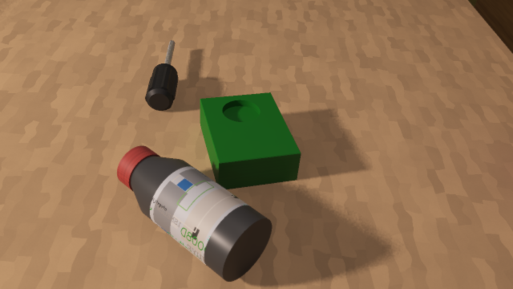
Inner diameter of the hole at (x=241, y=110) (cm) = 3
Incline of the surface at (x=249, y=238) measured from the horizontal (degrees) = 90
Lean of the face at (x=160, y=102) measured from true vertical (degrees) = 0
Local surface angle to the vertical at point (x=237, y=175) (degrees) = 0
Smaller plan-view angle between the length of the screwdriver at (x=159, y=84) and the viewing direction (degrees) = 5
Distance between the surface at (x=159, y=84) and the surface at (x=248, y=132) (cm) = 10
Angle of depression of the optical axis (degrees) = 39
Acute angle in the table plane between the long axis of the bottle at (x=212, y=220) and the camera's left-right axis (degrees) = 41
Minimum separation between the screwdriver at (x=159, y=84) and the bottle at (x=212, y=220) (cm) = 8
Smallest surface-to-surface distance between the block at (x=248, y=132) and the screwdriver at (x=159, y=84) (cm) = 3
